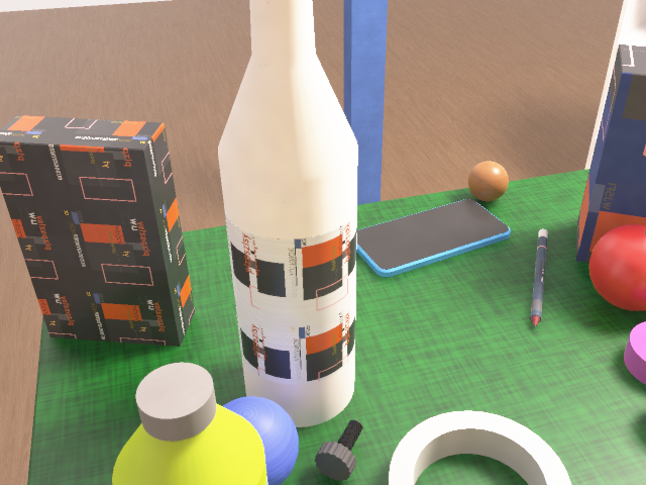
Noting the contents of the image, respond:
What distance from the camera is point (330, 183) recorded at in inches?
13.88

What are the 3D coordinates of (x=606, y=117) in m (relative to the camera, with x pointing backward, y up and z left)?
(-0.547, 0.102, -0.232)

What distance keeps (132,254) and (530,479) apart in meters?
0.29

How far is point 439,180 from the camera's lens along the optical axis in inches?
101.68

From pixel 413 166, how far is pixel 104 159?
2.32 metres

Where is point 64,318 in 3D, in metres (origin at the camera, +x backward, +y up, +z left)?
(-0.512, -0.056, 0.190)

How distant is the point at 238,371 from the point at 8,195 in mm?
192

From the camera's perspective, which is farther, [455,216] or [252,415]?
[455,216]

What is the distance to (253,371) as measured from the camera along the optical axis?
43.6 cm

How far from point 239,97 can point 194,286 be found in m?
0.26

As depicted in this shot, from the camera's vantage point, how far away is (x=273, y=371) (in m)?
0.42

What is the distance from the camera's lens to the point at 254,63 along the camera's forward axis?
33.8 cm

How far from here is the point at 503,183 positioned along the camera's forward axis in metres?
0.65

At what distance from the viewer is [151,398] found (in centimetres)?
27.1

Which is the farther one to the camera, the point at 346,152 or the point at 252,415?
the point at 252,415

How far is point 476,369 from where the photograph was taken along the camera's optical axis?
1.601 ft
